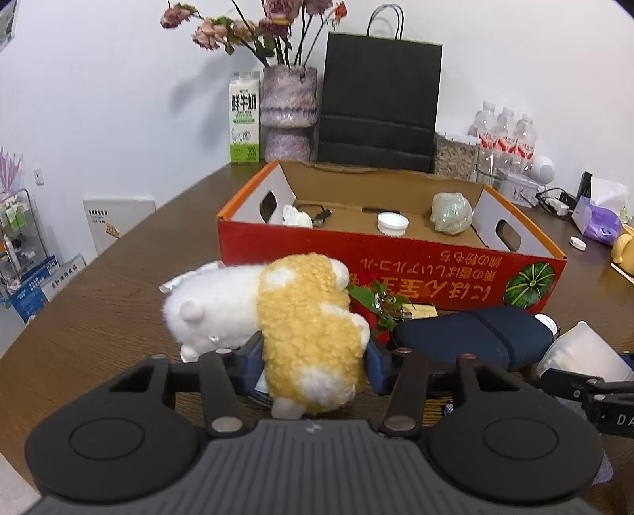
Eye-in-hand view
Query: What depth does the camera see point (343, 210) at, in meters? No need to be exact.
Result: Looks like 0.44 meters.
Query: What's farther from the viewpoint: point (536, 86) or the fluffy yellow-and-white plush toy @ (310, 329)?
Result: Looks like point (536, 86).
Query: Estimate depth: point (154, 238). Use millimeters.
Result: It's 356 millimeters away.
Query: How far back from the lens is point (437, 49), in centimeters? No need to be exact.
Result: Its depth is about 46 centimeters.
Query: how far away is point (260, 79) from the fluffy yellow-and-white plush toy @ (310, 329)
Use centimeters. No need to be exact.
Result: About 67 centimeters, straight-line.
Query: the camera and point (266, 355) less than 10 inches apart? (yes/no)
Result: Yes
